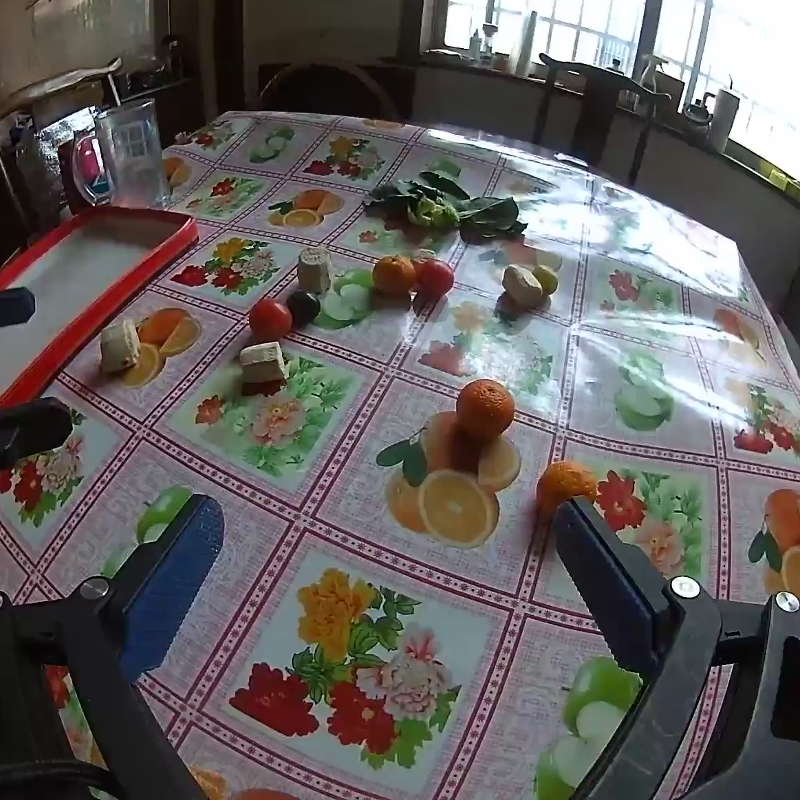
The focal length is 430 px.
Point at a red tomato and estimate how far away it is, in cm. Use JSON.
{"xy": [270, 320], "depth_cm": 29.2}
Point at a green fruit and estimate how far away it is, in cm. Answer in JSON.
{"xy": [599, 680], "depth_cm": 15.7}
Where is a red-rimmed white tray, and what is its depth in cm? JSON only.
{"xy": [113, 248], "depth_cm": 38.7}
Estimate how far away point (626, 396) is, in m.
0.292
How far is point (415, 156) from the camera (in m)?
0.521
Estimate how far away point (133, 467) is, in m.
0.222
